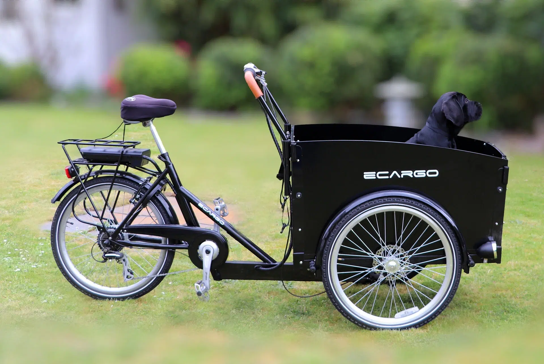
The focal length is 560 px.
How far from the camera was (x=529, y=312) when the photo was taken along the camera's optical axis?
11.1ft

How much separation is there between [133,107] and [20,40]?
42.7ft

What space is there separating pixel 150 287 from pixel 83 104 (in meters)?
11.1

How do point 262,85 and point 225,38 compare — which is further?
point 225,38

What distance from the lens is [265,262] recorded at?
3314 millimetres

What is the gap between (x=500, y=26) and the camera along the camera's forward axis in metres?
9.62

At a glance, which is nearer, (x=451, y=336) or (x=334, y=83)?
(x=451, y=336)

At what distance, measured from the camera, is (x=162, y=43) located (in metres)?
15.3

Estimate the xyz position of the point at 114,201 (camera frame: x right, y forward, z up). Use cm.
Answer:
(-98, 349, -12)

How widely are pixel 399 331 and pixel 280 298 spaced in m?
0.83

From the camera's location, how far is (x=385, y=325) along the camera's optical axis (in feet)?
10.3

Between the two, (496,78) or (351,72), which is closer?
(496,78)

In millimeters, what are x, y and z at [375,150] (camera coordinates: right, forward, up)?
(556, 3012, 170)

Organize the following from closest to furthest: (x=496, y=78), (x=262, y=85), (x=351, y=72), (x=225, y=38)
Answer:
(x=262, y=85)
(x=496, y=78)
(x=351, y=72)
(x=225, y=38)

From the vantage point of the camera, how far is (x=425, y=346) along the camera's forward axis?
9.75 feet

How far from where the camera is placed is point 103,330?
316 cm

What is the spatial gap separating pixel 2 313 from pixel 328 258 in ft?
6.54

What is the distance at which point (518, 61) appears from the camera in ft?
28.8

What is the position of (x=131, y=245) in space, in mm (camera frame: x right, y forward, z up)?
(-844, 3365, -383)

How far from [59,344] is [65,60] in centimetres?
1297

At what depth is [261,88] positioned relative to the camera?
11.8 feet

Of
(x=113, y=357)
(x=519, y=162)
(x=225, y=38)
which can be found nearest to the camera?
(x=113, y=357)

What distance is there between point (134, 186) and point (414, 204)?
64.7 inches
